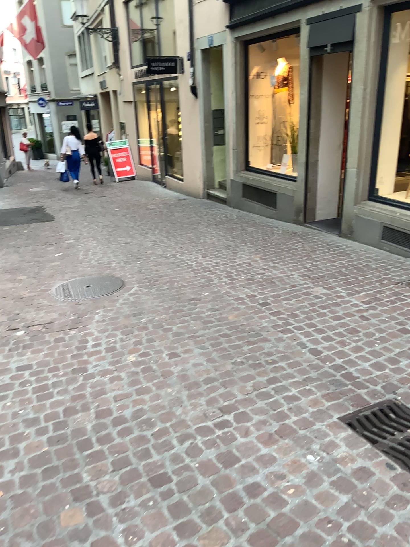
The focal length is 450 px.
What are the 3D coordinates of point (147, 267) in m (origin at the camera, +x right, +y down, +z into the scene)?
(-0.62, 0.00, 4.97)

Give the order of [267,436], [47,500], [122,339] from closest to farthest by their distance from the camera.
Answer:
1. [47,500]
2. [267,436]
3. [122,339]

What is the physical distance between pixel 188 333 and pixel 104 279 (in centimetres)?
158

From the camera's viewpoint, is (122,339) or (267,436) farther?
(122,339)

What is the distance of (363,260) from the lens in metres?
4.67

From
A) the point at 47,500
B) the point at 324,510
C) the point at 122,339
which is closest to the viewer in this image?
the point at 324,510

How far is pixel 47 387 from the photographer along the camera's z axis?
2746 millimetres

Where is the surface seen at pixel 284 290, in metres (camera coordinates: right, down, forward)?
(0.72, 0.21, 4.09)

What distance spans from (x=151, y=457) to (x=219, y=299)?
201cm

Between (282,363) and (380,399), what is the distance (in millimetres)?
628

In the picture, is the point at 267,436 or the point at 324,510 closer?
the point at 324,510

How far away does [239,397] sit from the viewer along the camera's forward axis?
256 cm

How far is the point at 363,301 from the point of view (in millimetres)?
3717

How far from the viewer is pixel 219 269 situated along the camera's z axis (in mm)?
4770

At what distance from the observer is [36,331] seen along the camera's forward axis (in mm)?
3518

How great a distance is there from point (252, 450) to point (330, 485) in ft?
1.27

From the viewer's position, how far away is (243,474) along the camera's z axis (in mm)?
2008

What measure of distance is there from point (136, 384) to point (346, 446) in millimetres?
1233

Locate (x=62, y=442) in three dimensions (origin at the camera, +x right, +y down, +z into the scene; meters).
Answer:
(-0.71, 0.87, 2.27)

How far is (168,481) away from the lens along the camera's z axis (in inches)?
78.4

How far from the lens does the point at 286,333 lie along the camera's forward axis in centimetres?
330

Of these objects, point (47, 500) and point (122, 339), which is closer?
point (47, 500)

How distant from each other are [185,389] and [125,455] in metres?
0.60
